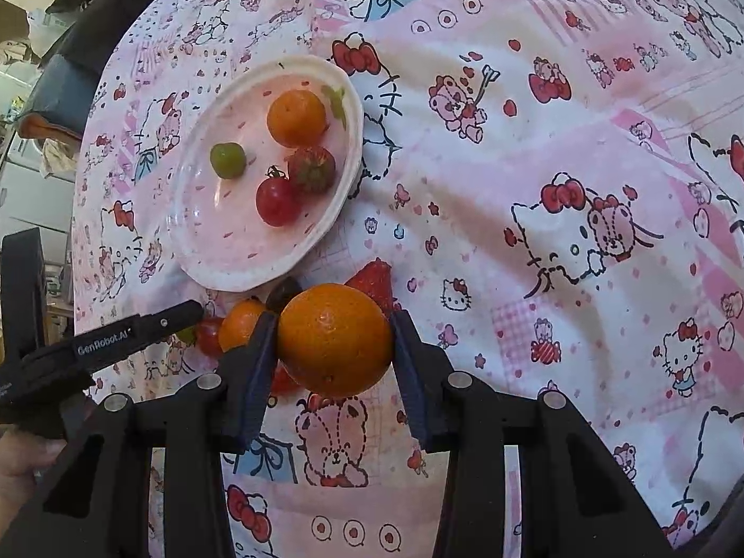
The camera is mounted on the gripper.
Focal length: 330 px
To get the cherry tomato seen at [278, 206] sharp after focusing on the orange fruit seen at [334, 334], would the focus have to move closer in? no
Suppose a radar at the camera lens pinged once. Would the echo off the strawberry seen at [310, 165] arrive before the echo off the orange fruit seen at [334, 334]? no
